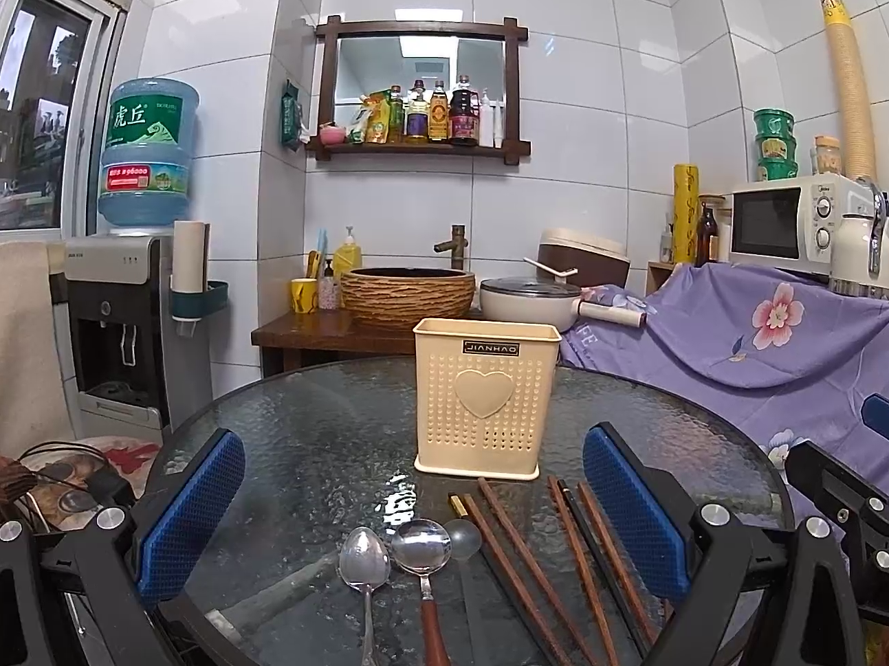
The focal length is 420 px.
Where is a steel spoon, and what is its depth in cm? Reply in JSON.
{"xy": [364, 559], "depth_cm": 26.3}
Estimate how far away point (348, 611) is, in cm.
23.0
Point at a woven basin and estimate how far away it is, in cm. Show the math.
Position in the image: (387, 295)
Edge pixels: (343, 298), (472, 298)
Apparent size = 472 − 343 = 129 px
True size ≈ 34.7 cm
Distance = focal length × true size ÷ apparent size = 420 × 34.7 ÷ 129 = 113.0 cm
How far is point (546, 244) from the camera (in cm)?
126.9
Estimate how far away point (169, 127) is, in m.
0.849
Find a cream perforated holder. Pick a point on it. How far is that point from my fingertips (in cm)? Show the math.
Where the fingertips would meet: at (414, 417), depth ≈ 13.1 cm
Cream perforated holder: at (483, 376), depth ≈ 39.5 cm
Ahead = object depth − fingertip depth = 39.5 − 13.1 = 26.4 cm
Right of the fingertips ≈ 6.5 cm
Down from the fingertips ≈ 3.2 cm
Distance = √(ahead² + right² + down²) = √(26.4² + 6.5² + 3.2²) = 27.4 cm
